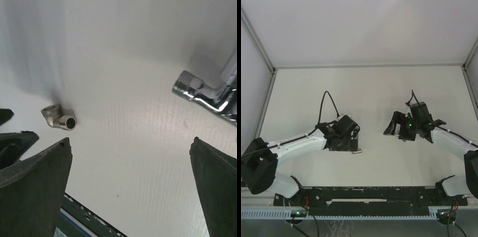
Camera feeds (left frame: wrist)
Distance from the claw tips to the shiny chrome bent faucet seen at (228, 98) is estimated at 0.071 m.
